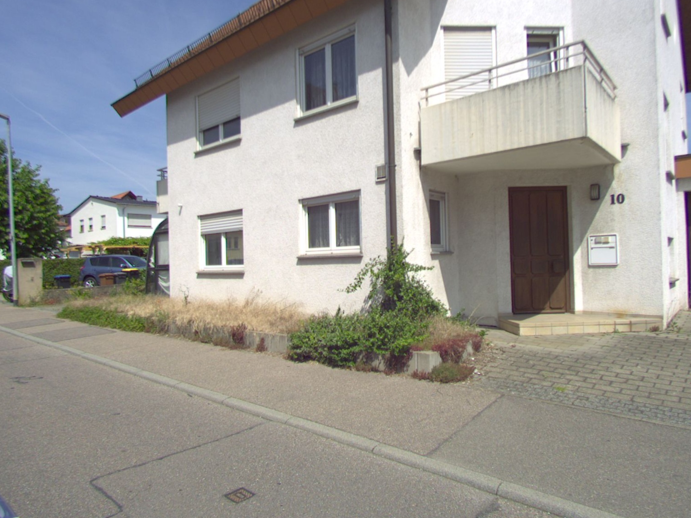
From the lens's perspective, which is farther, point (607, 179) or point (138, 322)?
point (138, 322)

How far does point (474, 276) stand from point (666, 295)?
2.79 metres

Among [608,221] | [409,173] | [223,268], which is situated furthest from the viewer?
[223,268]

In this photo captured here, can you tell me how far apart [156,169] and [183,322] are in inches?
223

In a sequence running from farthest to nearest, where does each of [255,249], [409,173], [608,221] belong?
1. [255,249]
2. [608,221]
3. [409,173]

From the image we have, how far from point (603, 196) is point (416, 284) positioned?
3.54 m

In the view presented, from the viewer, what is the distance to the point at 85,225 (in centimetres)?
4807

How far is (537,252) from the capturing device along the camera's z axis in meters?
7.84

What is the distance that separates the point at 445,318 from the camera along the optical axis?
21.4 feet

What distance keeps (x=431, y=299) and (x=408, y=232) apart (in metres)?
1.04

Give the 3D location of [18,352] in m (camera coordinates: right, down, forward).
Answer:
(-5.65, 1.57, 7.81)

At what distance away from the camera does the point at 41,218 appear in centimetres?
2567

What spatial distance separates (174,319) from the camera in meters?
8.82

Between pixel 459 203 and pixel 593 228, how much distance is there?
2179mm

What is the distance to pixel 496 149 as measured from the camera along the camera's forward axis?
634 centimetres

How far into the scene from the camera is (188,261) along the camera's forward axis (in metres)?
10.6

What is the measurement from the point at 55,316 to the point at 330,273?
9.13 metres

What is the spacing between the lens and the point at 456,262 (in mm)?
8104

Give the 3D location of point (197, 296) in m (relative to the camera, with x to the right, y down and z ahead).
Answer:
(-3.36, 0.84, 10.33)

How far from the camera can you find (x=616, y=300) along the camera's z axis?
7.48 metres

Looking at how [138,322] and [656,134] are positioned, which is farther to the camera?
[138,322]

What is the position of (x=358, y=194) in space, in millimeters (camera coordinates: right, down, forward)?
(207, -1021, 7417)

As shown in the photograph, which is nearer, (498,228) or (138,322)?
(498,228)
